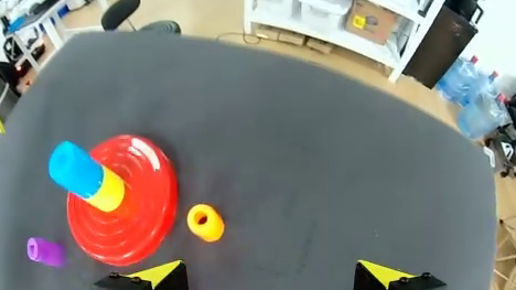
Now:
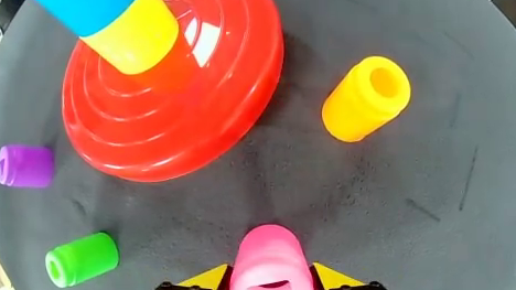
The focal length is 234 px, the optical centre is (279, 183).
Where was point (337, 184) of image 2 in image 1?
[208, 261]
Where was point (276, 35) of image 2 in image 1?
[167, 189]
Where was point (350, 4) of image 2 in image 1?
[215, 149]
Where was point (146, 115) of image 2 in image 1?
[115, 232]
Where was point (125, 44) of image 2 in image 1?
[100, 199]
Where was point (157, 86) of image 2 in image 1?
[118, 218]
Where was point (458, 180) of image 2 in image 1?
[291, 247]
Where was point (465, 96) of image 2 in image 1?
[299, 188]
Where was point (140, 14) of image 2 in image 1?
[104, 185]
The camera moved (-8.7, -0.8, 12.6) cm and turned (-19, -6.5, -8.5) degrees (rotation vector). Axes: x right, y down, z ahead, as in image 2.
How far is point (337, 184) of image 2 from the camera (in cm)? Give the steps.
In image 1: (208, 261)
Lens distortion: too large to triangulate
Depth by eye ~ 12.9 cm
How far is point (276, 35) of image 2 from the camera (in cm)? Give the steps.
In image 1: (167, 189)
Lens distortion: too large to triangulate
Depth by eye ~ 10.9 cm
